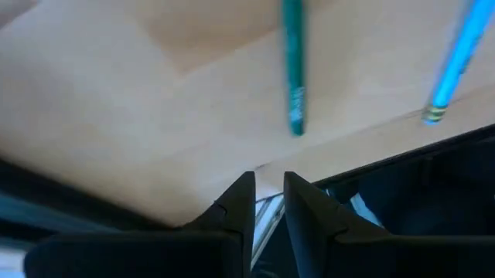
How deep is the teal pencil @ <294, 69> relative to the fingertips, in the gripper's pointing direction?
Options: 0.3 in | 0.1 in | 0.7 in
0.7 in
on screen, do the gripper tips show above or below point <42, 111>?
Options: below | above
below
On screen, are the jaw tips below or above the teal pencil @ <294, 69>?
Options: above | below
below
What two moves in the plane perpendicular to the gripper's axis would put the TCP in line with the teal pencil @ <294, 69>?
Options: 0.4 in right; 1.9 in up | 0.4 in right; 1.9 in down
0.4 in right; 1.9 in up
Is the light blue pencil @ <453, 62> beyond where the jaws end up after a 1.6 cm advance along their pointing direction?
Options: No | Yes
Yes
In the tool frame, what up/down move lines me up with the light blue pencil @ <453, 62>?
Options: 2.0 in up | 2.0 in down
2.0 in up
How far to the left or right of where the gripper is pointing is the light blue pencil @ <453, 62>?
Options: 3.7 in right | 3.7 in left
3.7 in right
